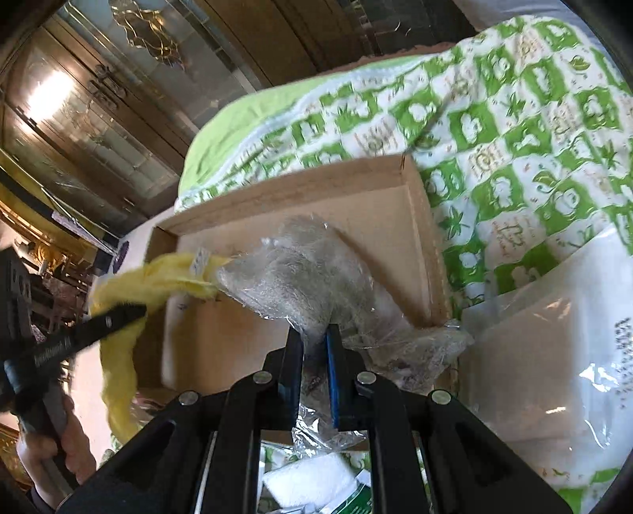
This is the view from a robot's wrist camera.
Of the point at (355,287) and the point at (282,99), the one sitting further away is the point at (282,99).
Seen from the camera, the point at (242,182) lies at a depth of 30.4 centimeters.
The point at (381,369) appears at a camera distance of 11.0 centimeters.
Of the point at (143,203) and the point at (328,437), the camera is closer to the point at (328,437).
